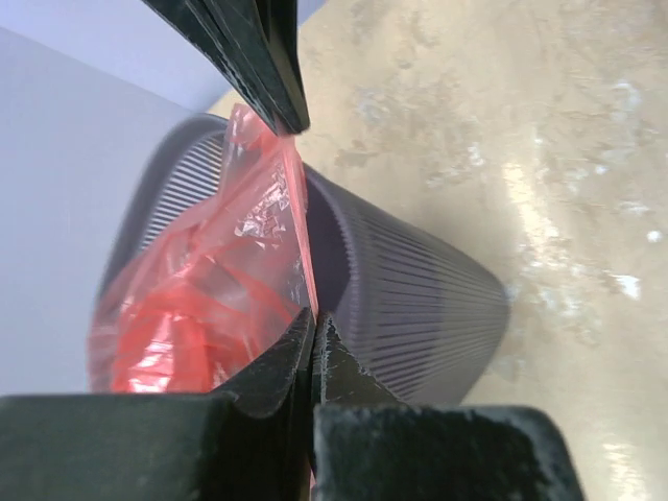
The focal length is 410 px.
what is distance of the bag at (198,302) to the camera
[meters]
=> around 0.229m
Estimate how far the bag at (198,302) lies from pixel (453,446) in the physical scene. [meters]
=> around 0.217m
Give me the depth of pixel (279,126). [meters]
=> around 0.150m
